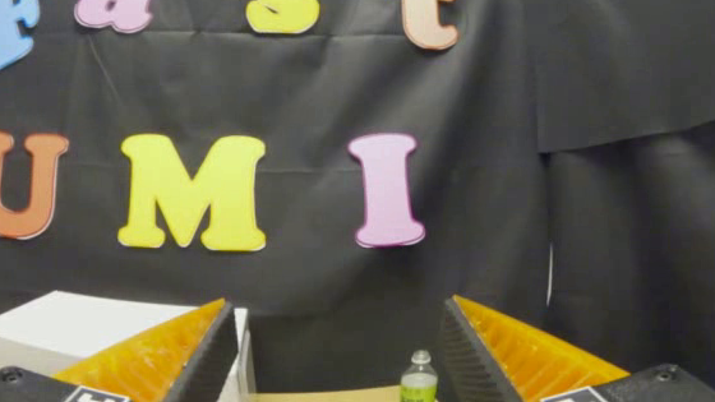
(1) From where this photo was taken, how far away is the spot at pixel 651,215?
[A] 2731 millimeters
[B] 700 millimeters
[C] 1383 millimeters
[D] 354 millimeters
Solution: B
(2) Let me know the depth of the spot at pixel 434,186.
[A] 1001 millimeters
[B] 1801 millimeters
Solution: A
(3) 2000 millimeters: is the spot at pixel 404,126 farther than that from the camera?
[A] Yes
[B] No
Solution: B
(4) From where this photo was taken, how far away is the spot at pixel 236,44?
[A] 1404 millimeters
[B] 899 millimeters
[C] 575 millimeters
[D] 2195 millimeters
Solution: B
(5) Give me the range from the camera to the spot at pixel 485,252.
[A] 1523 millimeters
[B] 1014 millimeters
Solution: B
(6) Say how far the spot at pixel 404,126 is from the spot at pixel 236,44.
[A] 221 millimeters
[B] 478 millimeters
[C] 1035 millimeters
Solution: B
